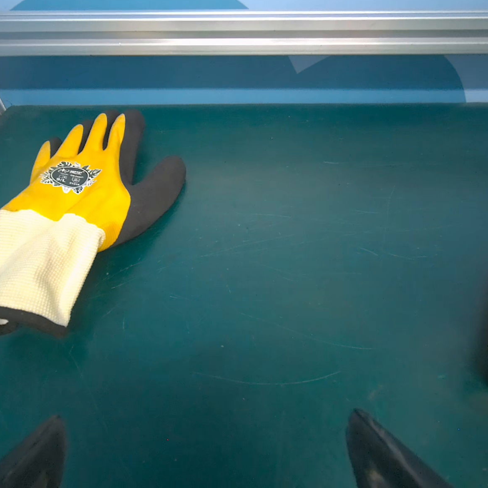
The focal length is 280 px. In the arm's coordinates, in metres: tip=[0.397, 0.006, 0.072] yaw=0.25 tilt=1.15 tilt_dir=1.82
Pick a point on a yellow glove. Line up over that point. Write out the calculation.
Yellow glove: pixel (79, 210)
Where the gripper would land: (199, 458)
Offset right in the picture ≈ -0.084 m
Offset up in the picture ≈ 0.135 m
Picture right, in the arm's axes = (cos(yaw), sin(yaw)) = (cos(0.25), sin(0.25)) = (0.969, 0.247)
Picture up, in the arm's axes = (-sin(yaw), cos(yaw)) = (-0.247, 0.969)
Move = offset right · picture right + offset up · picture up = -0.084 · (0.969, 0.247) + 0.135 · (-0.247, 0.969) = (-0.115, 0.110) m
New position = tip + move = (0.397, 0.006) + (-0.115, 0.110) = (0.282, 0.116) m
Length of the move = √((-0.115)² + 0.110²) = 0.159 m
Lined up to begin with (within 0.02 m)? 0.159 ≥ 0.02, so no
